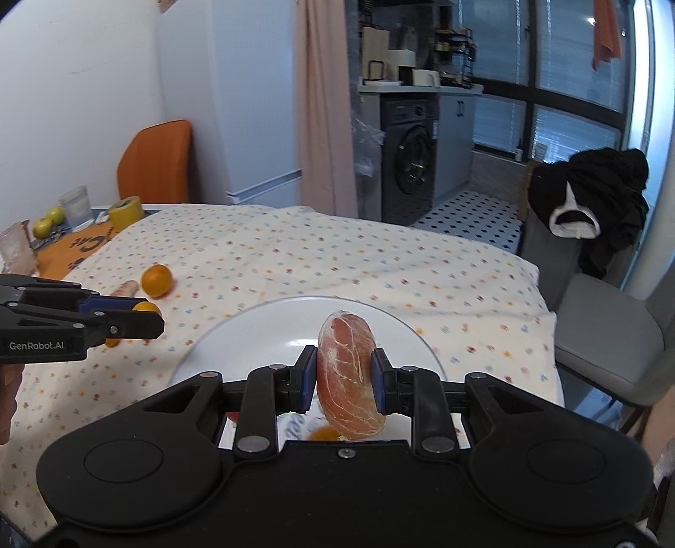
What's the camera depth reading for the peeled pink pomelo segment at (350, 374)? Close to 5.0 in.
Looking at this photo, is the surface at (169, 315) farther from the camera than the surface at (507, 183)? Yes or no? no
When you look at this picture and think about how far things are from the camera, which would you say is nearer, the surface at (457, 213) or the surface at (230, 491)? Looks like the surface at (230, 491).
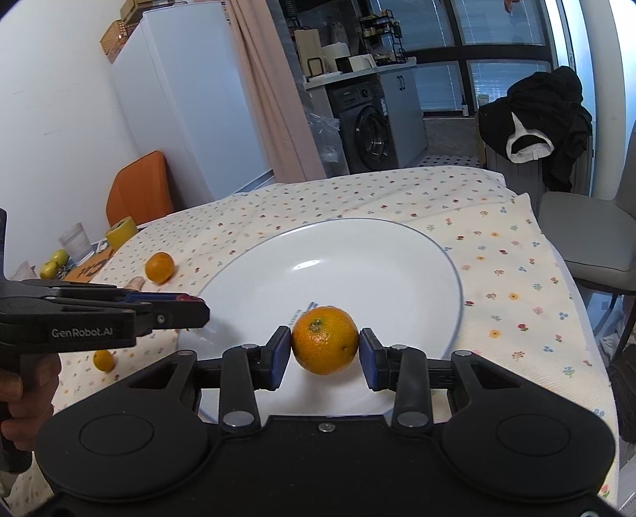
What's the camera depth reading for the surface at (386, 189)? Close to 16.0 in.
Looking at this photo, is the surface at (235, 476) farther from the camera than the surface at (410, 273)? Yes or no? no
When you look at this picture and think about how far things are from the camera, which would you say is nearer, the surface at (283, 162) or the white plate at (397, 255)? Looks like the white plate at (397, 255).
